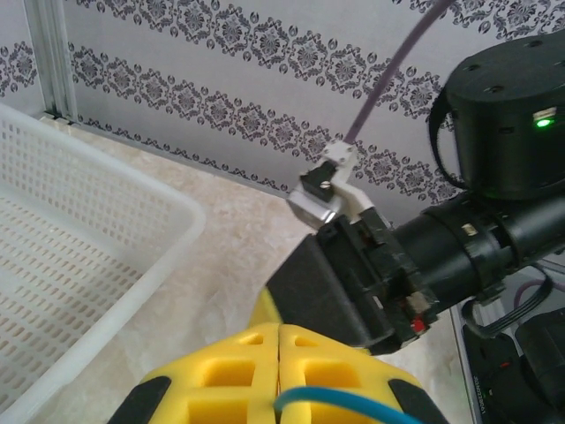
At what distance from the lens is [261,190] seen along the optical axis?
0.623 metres

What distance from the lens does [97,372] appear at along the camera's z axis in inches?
12.68

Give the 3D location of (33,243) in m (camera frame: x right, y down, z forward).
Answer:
(-0.280, 0.033, 0.396)

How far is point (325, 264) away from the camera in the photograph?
0.569 ft

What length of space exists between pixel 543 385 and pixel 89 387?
42.2 centimetres

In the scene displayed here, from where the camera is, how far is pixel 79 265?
15.36 inches

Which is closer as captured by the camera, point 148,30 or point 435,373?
point 435,373

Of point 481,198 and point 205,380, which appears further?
point 481,198

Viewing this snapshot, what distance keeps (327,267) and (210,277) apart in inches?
11.20

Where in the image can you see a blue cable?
[353,402]

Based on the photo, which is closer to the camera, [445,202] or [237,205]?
[445,202]

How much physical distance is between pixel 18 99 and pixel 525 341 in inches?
30.71

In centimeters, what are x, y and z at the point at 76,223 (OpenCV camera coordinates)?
(-24.5, 1.1, 42.2)

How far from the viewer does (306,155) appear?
0.613 metres

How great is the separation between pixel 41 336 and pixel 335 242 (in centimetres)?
30.6

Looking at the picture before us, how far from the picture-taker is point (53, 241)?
0.405m

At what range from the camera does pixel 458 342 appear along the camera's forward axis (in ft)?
1.490

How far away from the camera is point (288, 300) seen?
0.562ft
